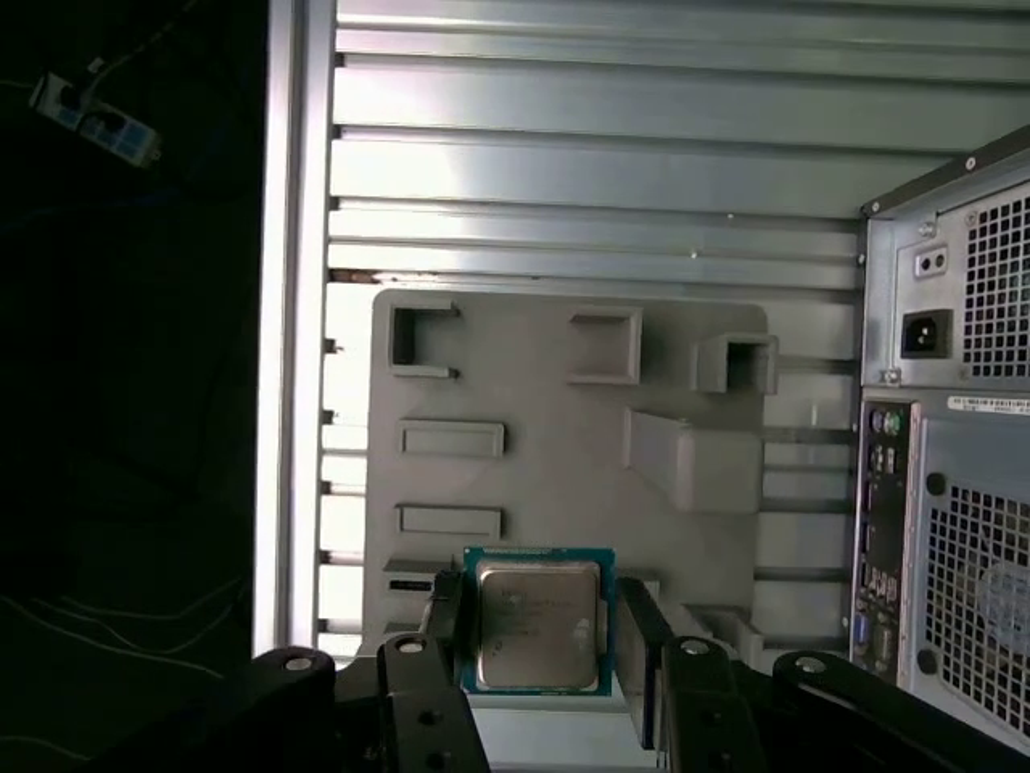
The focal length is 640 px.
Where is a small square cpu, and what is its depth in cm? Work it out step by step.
Position in the image: (541, 599)
Edges: (538, 551), (538, 693)
Apparent size = 693 - 551 = 142 px
Physical size ≈ 3.5 cm
Depth = focal length · physical size / apparent size = 640 · 3.5 / 142 = 15.8 cm
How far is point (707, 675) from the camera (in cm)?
10.1
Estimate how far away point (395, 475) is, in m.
0.35
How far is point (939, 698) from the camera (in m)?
0.28
